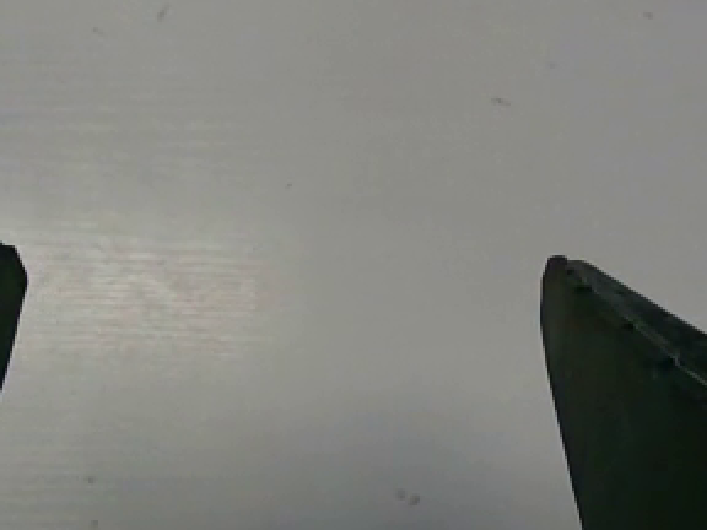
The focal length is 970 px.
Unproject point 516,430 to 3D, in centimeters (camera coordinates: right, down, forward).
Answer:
(6.2, 6.3, 38.0)

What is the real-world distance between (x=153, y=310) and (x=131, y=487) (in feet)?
0.212

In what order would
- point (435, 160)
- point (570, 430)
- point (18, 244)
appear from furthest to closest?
point (435, 160) → point (18, 244) → point (570, 430)

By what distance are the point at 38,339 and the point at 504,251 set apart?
0.183m

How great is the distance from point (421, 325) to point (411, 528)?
75mm

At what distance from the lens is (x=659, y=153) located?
1.311 ft

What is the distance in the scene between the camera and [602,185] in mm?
395

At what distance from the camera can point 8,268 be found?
0.147m

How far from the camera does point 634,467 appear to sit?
4.34 inches

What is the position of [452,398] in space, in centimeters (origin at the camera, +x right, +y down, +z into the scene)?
(3.8, 5.0, 37.8)

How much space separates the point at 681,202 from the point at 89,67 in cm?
24.6

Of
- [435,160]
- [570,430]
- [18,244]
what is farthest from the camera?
[435,160]

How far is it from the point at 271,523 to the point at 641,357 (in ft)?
0.914

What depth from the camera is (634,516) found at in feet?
0.364

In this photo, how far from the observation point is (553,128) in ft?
1.298

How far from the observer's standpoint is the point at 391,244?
0.382 meters

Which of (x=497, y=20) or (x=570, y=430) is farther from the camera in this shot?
(x=497, y=20)

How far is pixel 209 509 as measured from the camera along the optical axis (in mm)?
363

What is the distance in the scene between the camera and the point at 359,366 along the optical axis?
1.231 ft

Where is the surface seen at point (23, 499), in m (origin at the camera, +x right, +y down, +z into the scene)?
(-0.120, 0.085, 0.355)

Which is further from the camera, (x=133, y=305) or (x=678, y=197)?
(x=678, y=197)

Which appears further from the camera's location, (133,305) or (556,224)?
(556,224)

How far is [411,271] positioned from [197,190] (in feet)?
0.293
